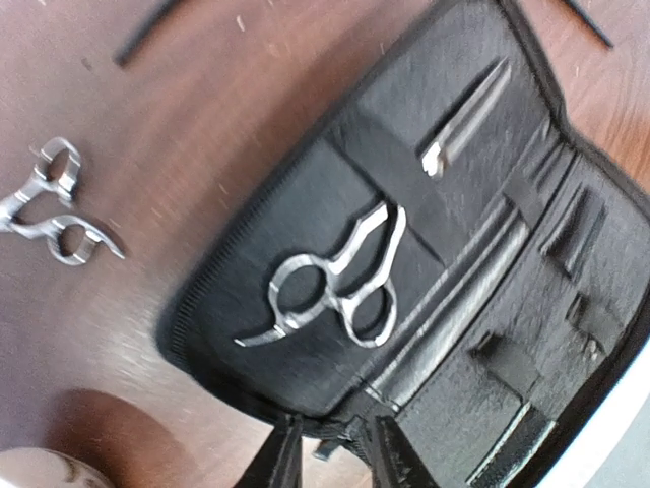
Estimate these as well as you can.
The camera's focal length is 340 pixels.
What advance is still needed to bring the fingertips level with the black pouch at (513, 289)? (in inches) Approximately 2.9 inches
Sideways move to line up with the black pouch, please. (in inches) 3.5 inches to the right
